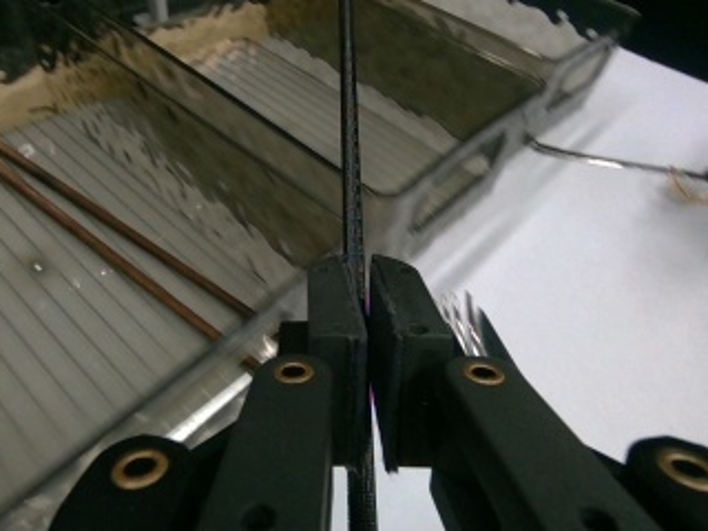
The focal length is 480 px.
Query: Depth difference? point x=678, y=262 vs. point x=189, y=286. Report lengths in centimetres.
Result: 8.3
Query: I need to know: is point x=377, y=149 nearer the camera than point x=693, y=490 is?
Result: No.
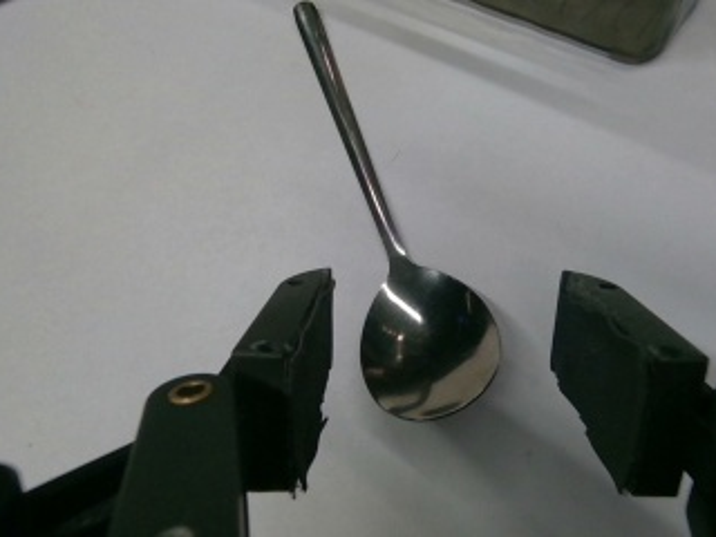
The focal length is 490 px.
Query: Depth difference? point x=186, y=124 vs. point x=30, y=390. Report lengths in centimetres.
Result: 3.8
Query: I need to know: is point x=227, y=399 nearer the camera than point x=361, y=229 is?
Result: Yes.
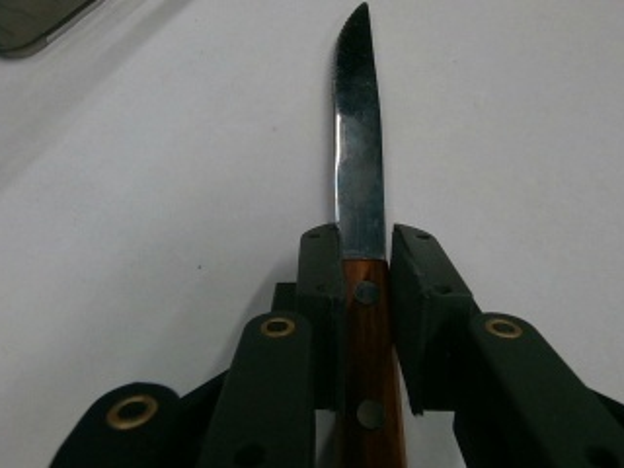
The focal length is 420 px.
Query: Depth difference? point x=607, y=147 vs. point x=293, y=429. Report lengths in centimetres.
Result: 8.5
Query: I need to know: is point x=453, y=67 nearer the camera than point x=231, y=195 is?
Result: No.
